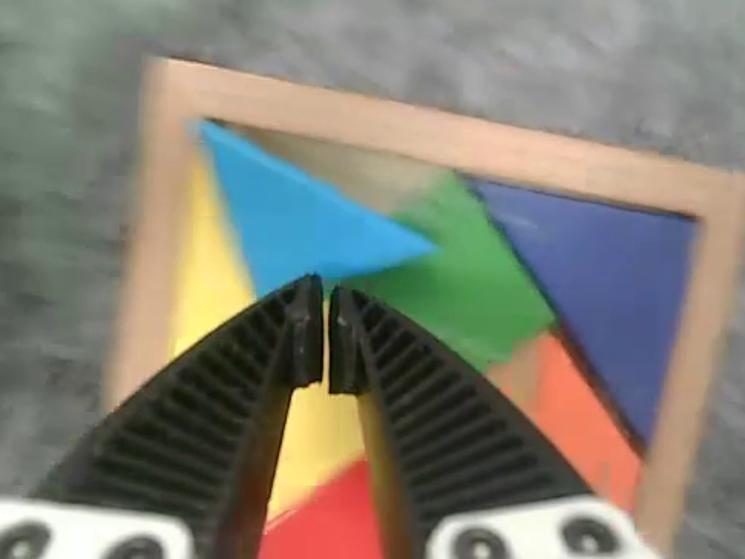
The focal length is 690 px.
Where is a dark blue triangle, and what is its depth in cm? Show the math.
Position in the image: (607, 264)
Edge pixels: (556, 313), (694, 224)
Span in pixels = √((694 - 556)² + (313 - 224)²) = 164 px
Actual span ≈ 3.5 cm
Depth = focal length × actual span / span in pixels = 690 × 3.5 / 164 = 14.7 cm
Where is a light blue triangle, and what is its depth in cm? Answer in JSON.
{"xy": [298, 228], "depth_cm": 12.9}
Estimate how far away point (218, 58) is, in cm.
13.7
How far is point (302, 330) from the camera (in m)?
0.113
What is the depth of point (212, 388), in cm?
9.6
